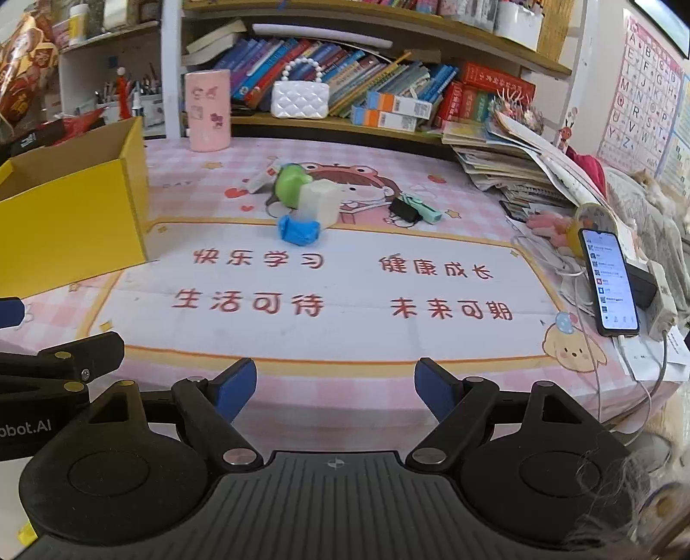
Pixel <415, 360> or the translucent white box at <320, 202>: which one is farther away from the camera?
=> The translucent white box at <320, 202>
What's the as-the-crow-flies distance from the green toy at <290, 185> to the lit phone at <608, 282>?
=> Around 17 inches
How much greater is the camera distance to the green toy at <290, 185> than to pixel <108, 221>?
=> Around 5 inches
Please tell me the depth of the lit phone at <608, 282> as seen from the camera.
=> Around 12 inches
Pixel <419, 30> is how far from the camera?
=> Around 22 inches
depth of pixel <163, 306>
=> Around 10 inches
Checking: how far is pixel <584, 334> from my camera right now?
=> Around 11 inches
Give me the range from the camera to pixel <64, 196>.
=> Around 8 inches
